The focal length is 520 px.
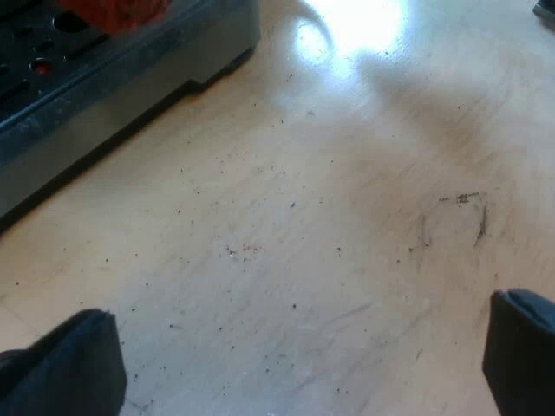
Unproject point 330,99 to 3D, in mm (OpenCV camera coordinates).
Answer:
(34, -90, 390)

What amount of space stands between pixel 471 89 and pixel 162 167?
26.1cm

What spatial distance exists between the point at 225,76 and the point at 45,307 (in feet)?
0.666

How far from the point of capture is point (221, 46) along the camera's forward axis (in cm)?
35.1

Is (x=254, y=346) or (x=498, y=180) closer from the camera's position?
(x=254, y=346)

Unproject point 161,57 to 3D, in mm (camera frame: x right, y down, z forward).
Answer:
(-71, -95, 307)

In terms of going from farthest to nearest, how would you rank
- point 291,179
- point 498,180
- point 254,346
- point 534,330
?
point 498,180, point 291,179, point 254,346, point 534,330

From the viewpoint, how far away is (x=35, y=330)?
25.4 centimetres

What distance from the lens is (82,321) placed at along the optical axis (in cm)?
11.0

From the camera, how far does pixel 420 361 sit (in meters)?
0.286

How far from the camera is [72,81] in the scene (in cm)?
27.3

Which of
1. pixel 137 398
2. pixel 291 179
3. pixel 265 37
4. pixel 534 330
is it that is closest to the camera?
pixel 534 330

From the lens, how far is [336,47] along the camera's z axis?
0.426 metres

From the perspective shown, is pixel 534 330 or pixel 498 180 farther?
pixel 498 180

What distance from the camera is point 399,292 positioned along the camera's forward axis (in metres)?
0.308

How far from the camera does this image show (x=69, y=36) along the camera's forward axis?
28.9cm

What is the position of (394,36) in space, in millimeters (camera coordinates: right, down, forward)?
(93, -157, 450)

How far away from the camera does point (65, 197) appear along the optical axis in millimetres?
298

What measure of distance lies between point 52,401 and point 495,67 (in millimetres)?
455

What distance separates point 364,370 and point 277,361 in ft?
0.152

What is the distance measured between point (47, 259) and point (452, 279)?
0.755ft

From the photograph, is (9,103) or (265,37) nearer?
(9,103)

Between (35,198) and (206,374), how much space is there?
5.40 inches
